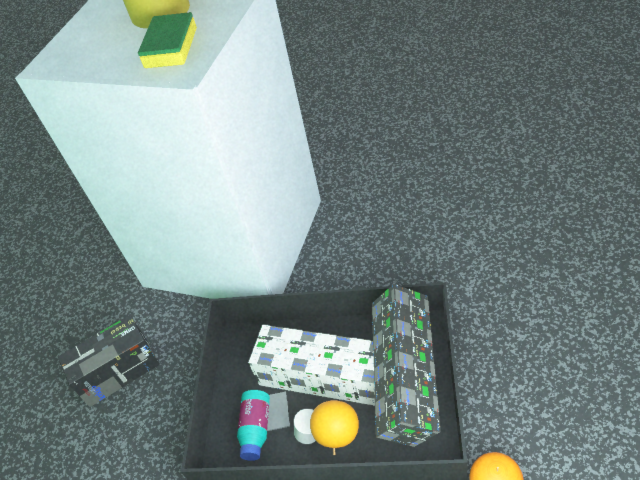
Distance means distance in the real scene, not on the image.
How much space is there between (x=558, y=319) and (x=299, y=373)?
436 mm

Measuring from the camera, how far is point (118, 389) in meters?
1.116

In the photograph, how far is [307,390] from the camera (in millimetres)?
1042

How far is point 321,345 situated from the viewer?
1.018 metres

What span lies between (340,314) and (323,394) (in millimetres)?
155

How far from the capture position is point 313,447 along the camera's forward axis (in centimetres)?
99.2

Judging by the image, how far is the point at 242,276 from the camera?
1.119 m

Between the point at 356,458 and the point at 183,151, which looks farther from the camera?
the point at 356,458

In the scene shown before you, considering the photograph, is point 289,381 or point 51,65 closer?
point 51,65

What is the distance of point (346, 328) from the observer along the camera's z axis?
3.678 feet

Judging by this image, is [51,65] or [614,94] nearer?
[51,65]

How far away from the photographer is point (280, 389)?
3.494 feet

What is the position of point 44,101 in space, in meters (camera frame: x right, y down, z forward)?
(-0.387, -0.195, 0.915)

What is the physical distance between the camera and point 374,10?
1.770m

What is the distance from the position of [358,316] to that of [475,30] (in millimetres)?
890

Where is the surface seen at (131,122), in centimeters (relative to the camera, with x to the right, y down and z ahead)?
(-25.9, -16.1, 89.3)

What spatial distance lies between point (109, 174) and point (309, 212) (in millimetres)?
411
